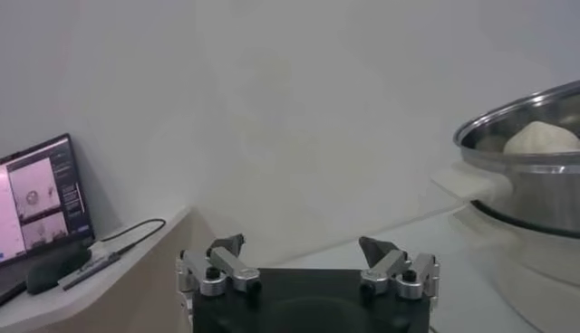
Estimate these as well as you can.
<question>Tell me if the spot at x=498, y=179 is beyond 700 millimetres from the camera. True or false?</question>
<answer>False.</answer>
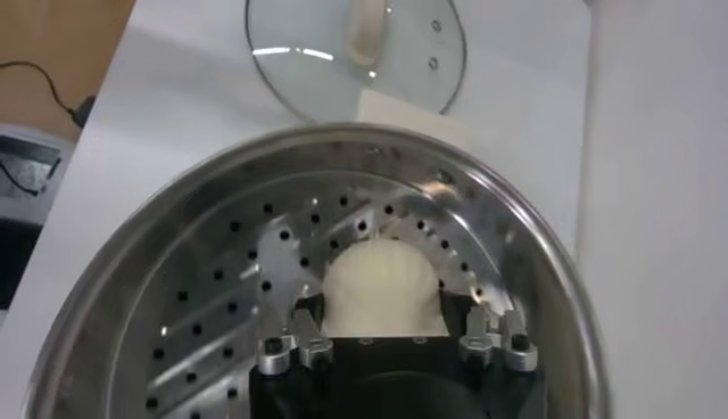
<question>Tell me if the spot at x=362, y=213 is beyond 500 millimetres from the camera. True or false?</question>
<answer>False.</answer>
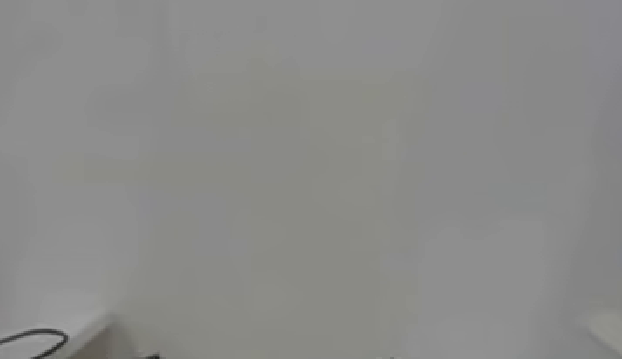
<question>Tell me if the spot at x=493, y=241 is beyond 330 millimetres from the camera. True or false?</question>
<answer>True.</answer>
